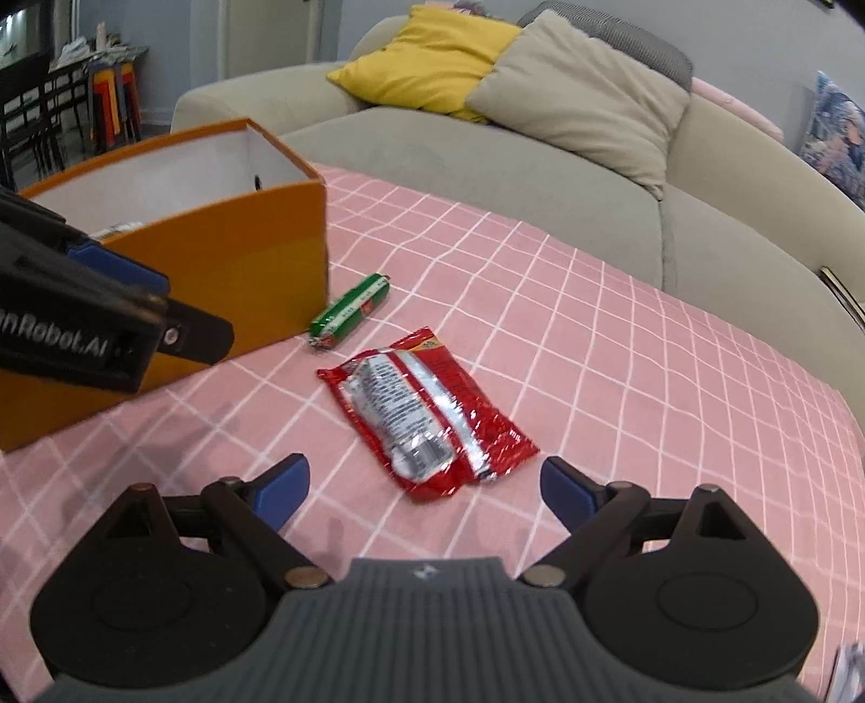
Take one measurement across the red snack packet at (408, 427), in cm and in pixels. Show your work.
True size ≈ 7.5 cm
Edges: (376, 456), (468, 375)
Apparent size = √((468 - 376)² + (456 - 375)²) = 123 px
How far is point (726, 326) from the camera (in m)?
0.403
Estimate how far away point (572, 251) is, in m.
0.442
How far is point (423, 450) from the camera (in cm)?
21.0
